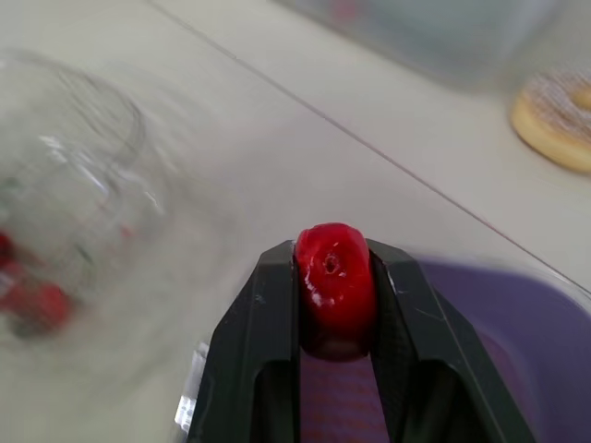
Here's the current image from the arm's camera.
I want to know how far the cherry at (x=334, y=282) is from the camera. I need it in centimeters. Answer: approximately 7 centimeters
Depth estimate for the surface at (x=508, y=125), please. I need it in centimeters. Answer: approximately 29 centimeters
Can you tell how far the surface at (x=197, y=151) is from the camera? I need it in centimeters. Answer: approximately 28 centimeters
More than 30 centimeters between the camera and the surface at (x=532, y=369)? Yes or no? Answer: no
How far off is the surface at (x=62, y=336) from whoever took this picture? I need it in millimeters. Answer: approximately 210 millimeters
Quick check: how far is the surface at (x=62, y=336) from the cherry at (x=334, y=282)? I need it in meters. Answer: approximately 0.21 meters
